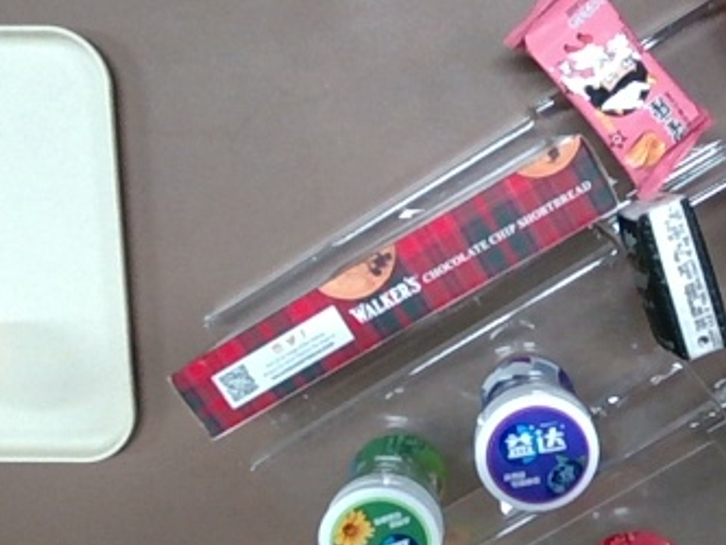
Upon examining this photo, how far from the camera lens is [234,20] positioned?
0.526 meters

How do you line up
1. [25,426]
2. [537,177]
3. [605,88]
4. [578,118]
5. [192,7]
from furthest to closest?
[25,426] > [192,7] > [578,118] > [605,88] > [537,177]

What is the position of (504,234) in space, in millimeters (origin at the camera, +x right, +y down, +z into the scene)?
(70, -19, 408)

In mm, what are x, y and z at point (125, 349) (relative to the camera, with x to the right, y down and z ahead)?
(-146, 50, 556)

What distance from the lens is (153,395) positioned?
22.08 inches

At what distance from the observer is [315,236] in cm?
53.3

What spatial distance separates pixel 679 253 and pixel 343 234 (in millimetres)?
225

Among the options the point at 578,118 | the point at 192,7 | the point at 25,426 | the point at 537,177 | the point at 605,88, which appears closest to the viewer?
the point at 537,177

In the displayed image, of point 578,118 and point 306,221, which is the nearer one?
point 578,118

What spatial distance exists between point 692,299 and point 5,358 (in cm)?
42.7

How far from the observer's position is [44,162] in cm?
55.1

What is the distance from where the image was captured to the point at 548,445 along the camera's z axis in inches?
14.02

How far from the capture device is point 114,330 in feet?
1.829

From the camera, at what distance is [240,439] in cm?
55.6

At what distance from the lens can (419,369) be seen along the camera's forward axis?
501 millimetres

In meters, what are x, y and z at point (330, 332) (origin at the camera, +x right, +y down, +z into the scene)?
(-0.015, 0.030, 0.425)

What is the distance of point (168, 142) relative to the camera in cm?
54.1

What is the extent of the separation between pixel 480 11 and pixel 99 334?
1.012 feet

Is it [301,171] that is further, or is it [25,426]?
[25,426]

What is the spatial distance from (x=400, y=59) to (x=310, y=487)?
0.272 metres

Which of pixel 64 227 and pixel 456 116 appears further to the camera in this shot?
pixel 64 227

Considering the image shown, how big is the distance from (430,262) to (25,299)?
0.285m

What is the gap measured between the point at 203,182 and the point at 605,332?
10.24 inches
